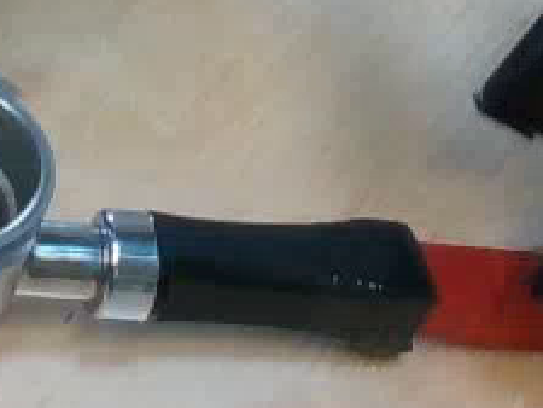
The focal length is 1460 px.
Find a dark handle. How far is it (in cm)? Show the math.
Location: (351, 283)
Edge pixels: (161, 282), (434, 288)
Span in the image = √((434 - 161)² + (288 - 282)²) = 273 px
True span ≈ 6.7 cm
Depth = focal length · true span / span in the image = 1460 · 6.7 / 273 = 35.8 cm
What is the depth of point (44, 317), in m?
0.364
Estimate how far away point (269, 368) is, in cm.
36.1
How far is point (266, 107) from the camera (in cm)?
42.8
